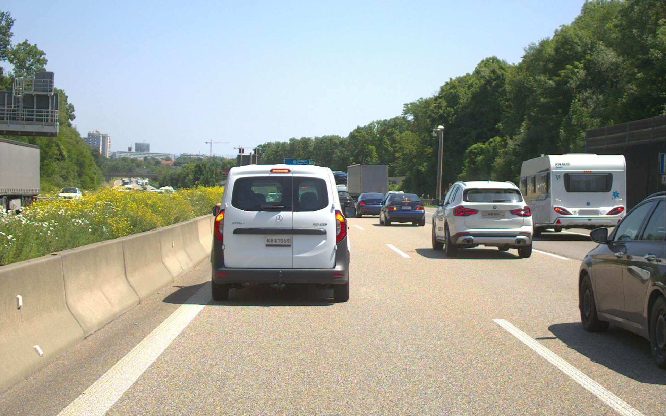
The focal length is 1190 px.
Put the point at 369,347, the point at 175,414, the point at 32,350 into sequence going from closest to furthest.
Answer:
the point at 175,414, the point at 32,350, the point at 369,347

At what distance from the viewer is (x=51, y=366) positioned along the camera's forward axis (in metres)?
9.64

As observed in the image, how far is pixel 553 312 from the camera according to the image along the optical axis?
14.6 metres

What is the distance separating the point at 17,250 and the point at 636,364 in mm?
5912

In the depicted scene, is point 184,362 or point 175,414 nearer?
point 175,414

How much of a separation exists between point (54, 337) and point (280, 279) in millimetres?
4654

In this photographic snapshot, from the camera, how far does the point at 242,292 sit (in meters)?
14.9

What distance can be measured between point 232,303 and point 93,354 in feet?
15.3

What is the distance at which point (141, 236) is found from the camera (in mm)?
18060

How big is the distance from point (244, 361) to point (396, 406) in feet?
7.94

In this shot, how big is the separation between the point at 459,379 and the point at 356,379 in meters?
0.82

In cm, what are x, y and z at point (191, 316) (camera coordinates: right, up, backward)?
(-162, -130, -1381)

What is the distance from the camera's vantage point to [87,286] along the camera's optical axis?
12.1 metres

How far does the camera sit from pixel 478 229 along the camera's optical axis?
24981mm

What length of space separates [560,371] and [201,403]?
3.27 meters

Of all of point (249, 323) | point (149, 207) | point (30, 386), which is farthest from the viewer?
point (149, 207)

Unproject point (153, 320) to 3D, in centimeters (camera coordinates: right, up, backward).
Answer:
(-200, -130, -1338)

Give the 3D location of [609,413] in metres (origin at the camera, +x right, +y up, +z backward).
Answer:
(1.89, -1.41, -8.05)

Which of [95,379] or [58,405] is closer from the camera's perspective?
[58,405]

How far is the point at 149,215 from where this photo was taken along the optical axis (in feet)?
61.3

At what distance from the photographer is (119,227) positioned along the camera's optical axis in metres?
17.2

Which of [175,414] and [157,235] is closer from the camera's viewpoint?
[175,414]

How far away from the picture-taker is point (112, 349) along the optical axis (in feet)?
35.8
